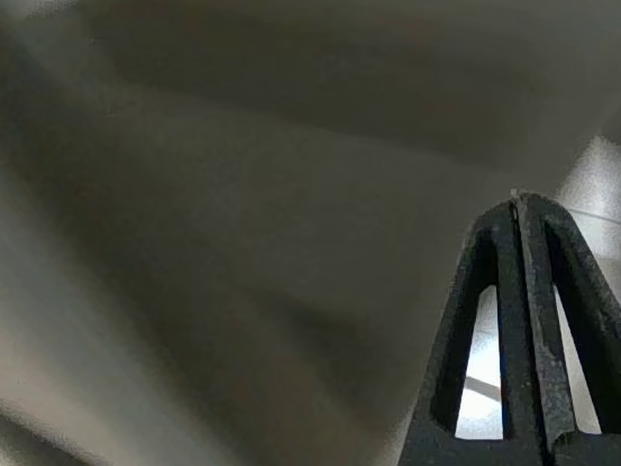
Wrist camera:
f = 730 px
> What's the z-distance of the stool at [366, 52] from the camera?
It's about 39.0 centimetres away.
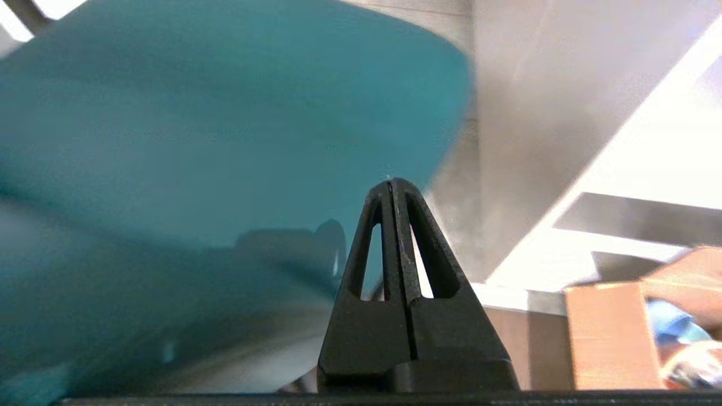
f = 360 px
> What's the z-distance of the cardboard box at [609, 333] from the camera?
It's about 64.3 centimetres away.
